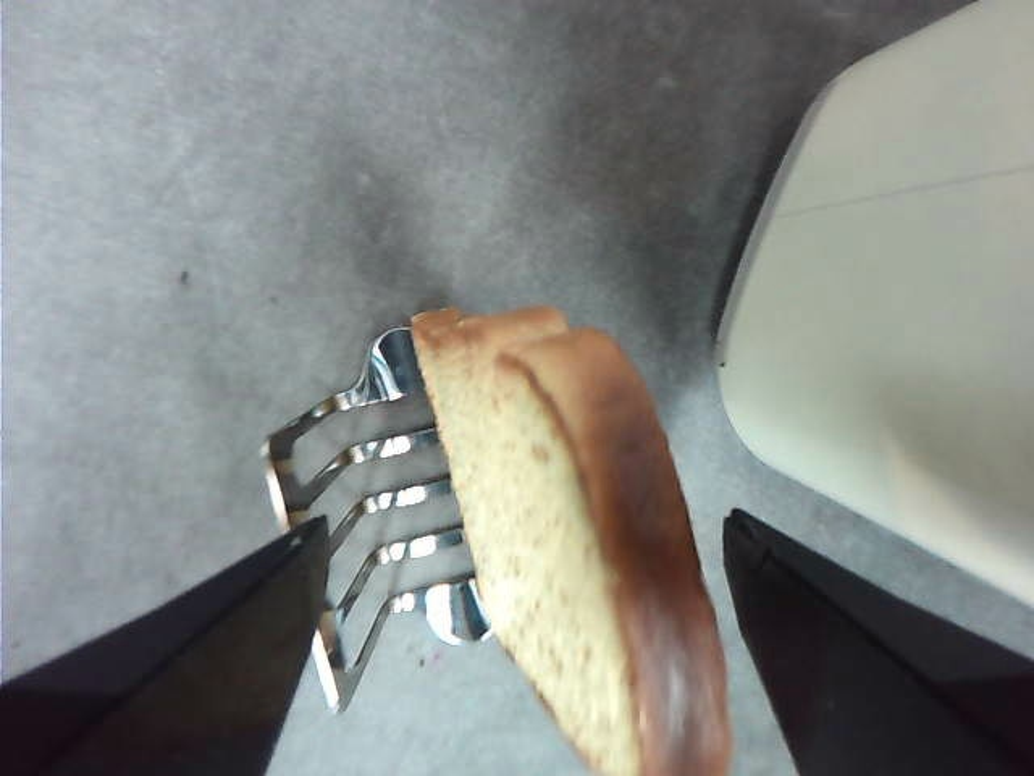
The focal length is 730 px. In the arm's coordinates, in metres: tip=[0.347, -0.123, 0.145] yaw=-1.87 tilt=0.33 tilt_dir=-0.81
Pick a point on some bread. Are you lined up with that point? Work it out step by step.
Bread: at (566, 480)
Going straight down, the gripper lands at: (501, 492)
Error right in the image ≈ 0.006 m
Error up in the image ≈ 0.010 m
Image right, in the arm's axes = (cos(yaw), sin(yaw)) = (cos(-1.87), sin(-1.87)) = (-0.295, -0.956)
Image up, in the arm's axes = (-sin(yaw), cos(yaw)) = (0.956, -0.295)
Move = error right * image right + error up * image up = 0.006 * (-0.295, -0.956) + 0.010 * (0.956, -0.295) = (0.008, -0.009) m
New position = tip + move = (0.347, -0.123) + (0.008, -0.009) = (0.355, -0.132) m
Length of the move = sqrt(0.008^2 + (-0.009)^2) = 0.012 m
Lined up (within 0.02 m)? 0.012 < 0.02, so yes
